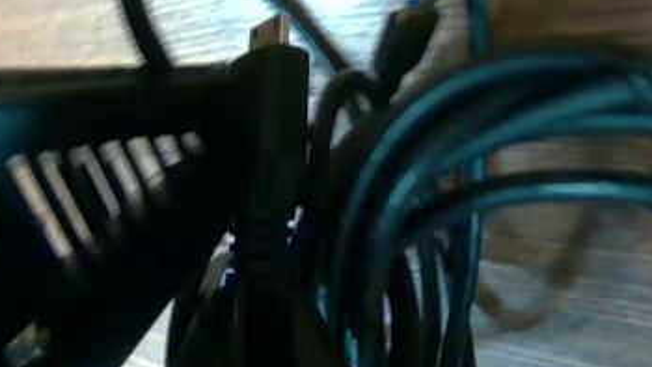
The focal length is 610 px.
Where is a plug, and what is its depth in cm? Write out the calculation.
Position in the image: (408, 30)
Edges: (383, 32), (426, 50)
Size in the image = sqrt((426 - 383)^2 + (50 - 32)^2) = 47 px
Real size ≈ 1.3 cm
Distance = focal length * real size / size in the image = 610 * 1.3 / 47 = 16.9 cm
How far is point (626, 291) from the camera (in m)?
0.154
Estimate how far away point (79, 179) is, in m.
0.101
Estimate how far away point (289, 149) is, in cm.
10.9
